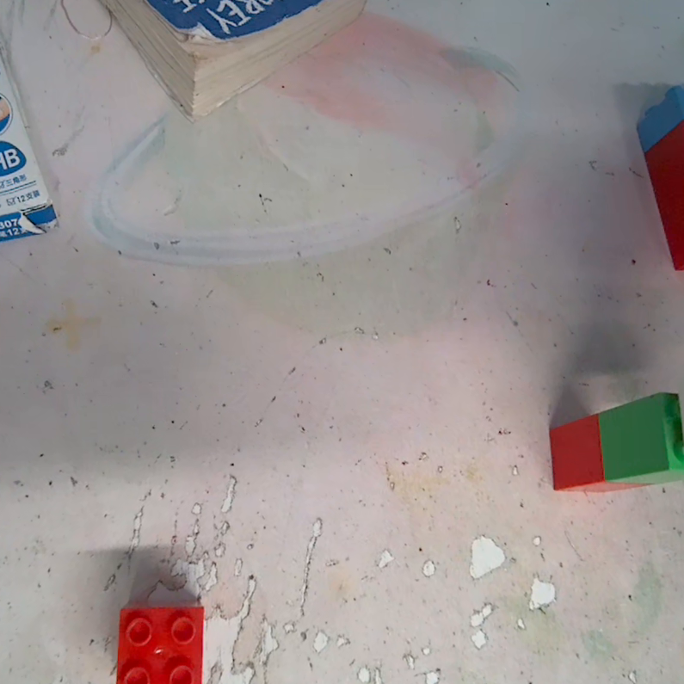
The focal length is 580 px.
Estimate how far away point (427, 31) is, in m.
0.35
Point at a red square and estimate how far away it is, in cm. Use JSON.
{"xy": [162, 635], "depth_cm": 22.2}
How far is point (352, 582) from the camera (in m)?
0.28
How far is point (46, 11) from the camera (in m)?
0.30
